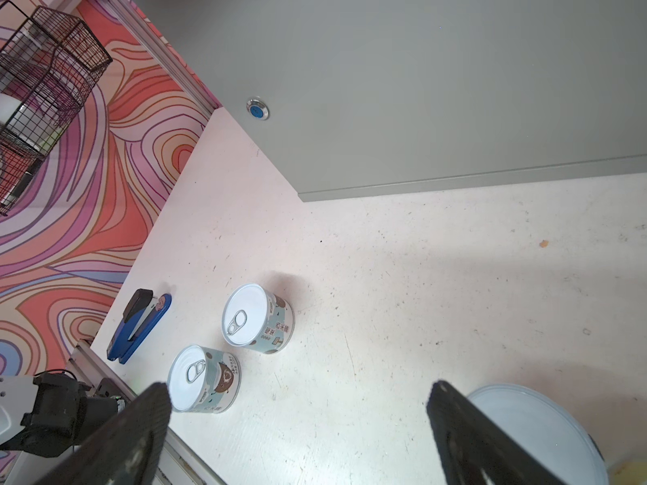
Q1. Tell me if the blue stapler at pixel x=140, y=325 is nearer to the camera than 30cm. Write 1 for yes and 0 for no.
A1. 0

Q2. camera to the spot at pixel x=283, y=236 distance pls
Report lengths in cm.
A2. It's 44.7cm away.

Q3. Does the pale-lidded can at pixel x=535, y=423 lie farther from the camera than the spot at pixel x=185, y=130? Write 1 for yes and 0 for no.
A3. 0

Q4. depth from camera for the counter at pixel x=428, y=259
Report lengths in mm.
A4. 322mm from the camera.

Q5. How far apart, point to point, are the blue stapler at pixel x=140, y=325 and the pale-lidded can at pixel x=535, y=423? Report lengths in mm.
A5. ~577mm

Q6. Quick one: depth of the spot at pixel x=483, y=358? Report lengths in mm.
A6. 261mm from the camera.

